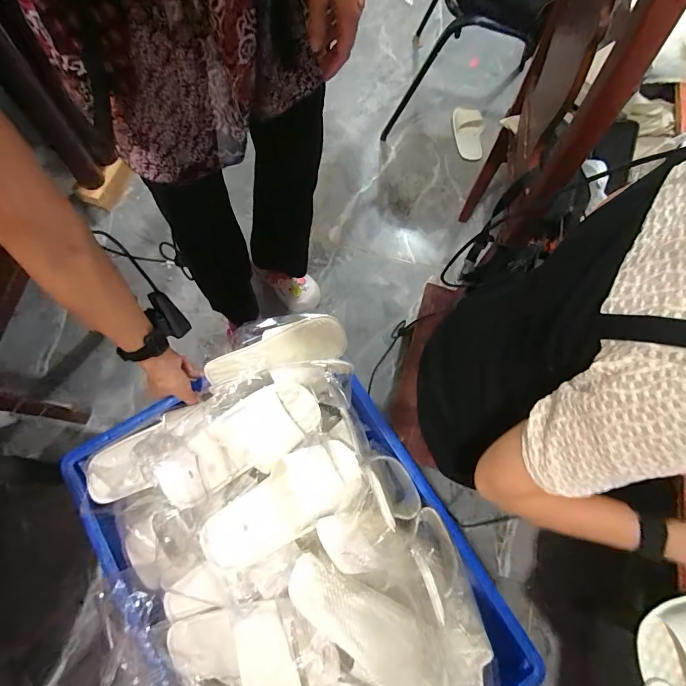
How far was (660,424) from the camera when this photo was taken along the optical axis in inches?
12.31

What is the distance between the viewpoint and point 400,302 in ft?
3.93

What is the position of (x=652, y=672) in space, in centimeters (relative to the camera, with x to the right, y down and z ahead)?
(37.4, 39.8, 47.4)

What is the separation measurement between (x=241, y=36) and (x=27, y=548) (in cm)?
123.7

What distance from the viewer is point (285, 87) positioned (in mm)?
605

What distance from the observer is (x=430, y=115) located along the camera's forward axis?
5.221 ft

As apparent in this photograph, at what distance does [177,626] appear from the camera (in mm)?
518

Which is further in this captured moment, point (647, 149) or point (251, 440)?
point (647, 149)

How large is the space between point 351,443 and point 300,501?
138 millimetres

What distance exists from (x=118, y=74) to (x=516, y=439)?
0.64m

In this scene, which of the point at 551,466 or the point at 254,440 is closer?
the point at 551,466

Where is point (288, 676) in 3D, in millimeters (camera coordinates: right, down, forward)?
(-64, 390, 459)

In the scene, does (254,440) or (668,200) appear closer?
(668,200)

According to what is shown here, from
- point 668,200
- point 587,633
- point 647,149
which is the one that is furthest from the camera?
point 587,633

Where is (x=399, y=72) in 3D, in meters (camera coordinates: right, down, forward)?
(0.222, -1.058, 1.536)

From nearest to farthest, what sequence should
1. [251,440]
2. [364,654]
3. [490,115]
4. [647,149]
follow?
1. [364,654]
2. [251,440]
3. [647,149]
4. [490,115]

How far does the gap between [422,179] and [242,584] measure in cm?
131.2

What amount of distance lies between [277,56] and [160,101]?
16.8cm

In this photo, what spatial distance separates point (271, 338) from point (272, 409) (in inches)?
4.85

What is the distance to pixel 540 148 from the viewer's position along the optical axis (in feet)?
2.37

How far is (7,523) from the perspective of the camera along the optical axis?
0.99m

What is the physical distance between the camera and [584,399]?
362mm

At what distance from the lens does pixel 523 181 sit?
0.78m
